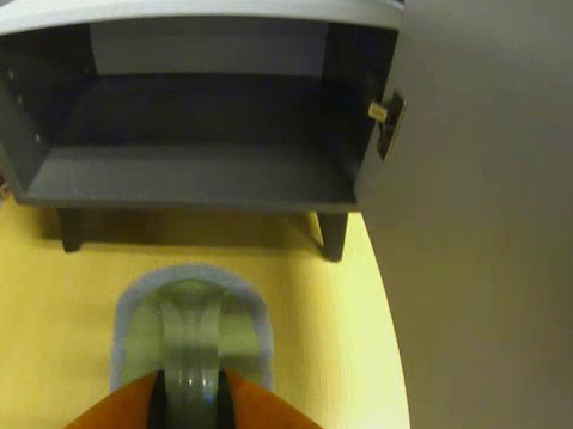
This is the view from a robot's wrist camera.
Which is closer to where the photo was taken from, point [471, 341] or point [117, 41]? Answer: point [471, 341]
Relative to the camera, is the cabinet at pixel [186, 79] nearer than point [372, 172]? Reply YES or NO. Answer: NO
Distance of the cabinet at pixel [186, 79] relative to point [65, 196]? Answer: about 282 mm
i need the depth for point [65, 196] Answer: about 326 mm
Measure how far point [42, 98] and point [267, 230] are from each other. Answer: about 313 mm
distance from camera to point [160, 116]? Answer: about 437 mm
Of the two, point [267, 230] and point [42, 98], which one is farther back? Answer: point [267, 230]
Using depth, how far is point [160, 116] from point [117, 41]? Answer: about 175 mm
